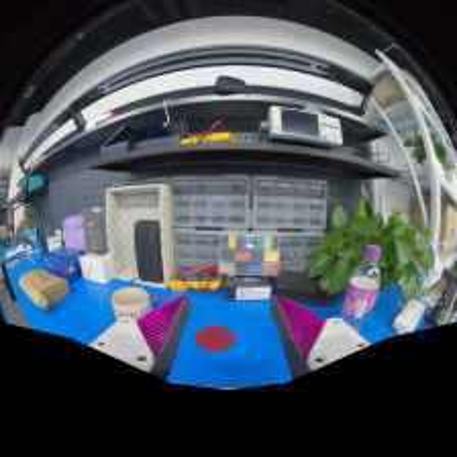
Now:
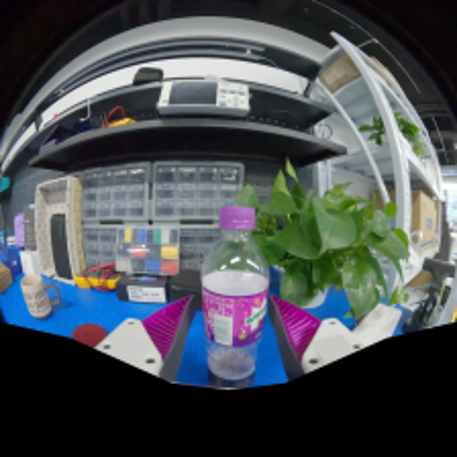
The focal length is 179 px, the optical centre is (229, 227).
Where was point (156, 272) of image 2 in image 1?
[258, 273]
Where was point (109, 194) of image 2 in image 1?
[205, 202]
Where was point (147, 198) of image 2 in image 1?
[248, 208]
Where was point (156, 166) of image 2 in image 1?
[255, 179]
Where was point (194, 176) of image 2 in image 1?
[290, 191]
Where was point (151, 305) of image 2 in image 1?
[257, 302]
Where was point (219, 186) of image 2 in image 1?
[309, 200]
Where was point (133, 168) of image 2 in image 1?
[233, 180]
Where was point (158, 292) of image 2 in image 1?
[264, 291]
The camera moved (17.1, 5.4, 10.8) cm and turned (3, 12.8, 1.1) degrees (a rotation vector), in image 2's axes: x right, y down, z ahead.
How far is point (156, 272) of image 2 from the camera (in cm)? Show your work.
Match in image 1: (258, 273)
Lens distortion: too large to triangulate
Depth ~ 44.4 cm
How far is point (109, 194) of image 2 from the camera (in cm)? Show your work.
Match in image 1: (205, 202)
Lens distortion: too large to triangulate
Depth ~ 46.8 cm
